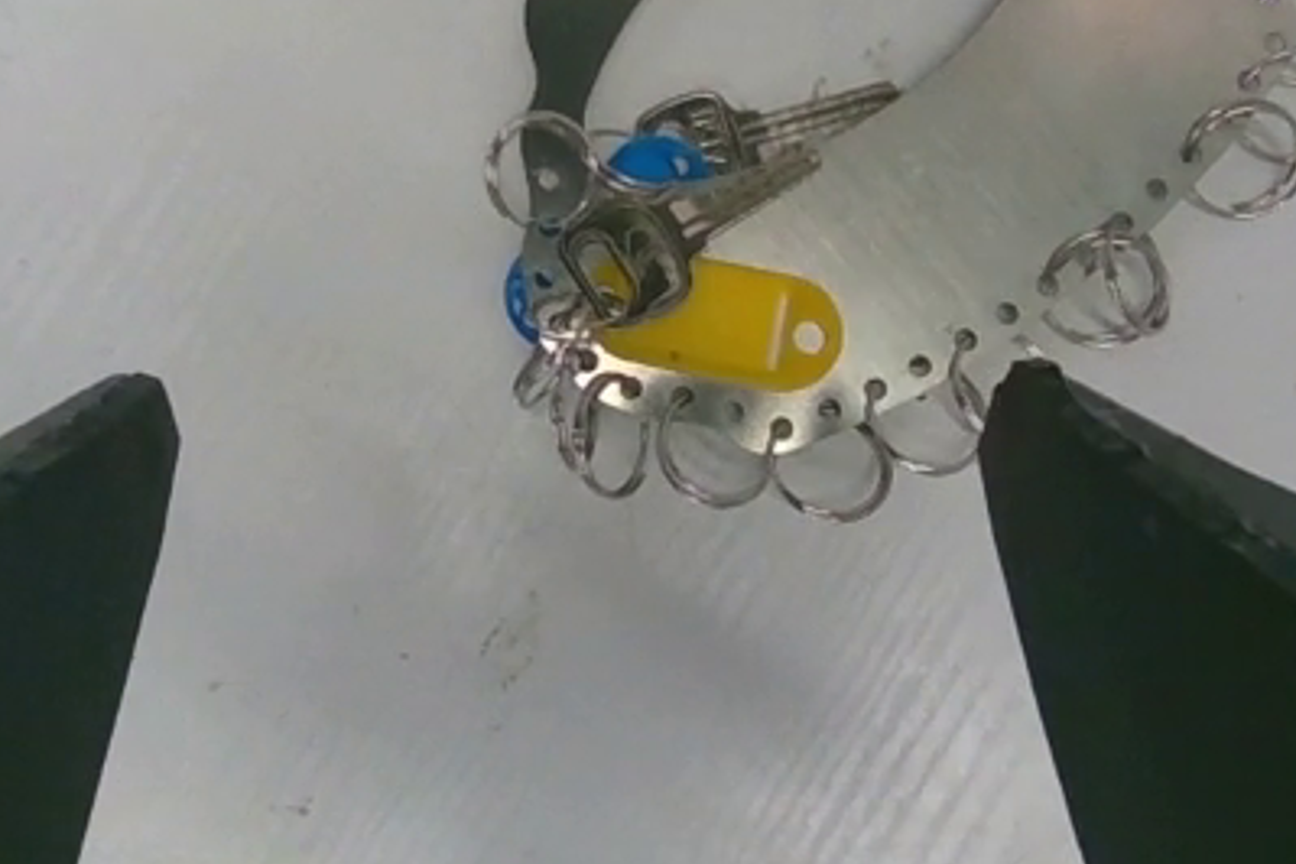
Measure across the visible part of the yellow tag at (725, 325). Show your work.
Real size: about 2.2 cm
Opposite edges: (713, 379), (739, 265)
Size in the image = sqrt((739 - 713)^2 + (379 - 265)^2) = 117 px
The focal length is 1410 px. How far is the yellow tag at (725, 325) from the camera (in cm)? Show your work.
Depth = focal length * real size / size in the image = 1410 * 2.2 / 117 = 26.5 cm
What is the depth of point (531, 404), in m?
0.268
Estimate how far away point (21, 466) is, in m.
0.112
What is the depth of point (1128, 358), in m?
0.269
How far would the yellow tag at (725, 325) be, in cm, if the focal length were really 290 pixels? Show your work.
Depth = focal length * real size / size in the image = 290 * 2.2 / 117 = 5.5 cm
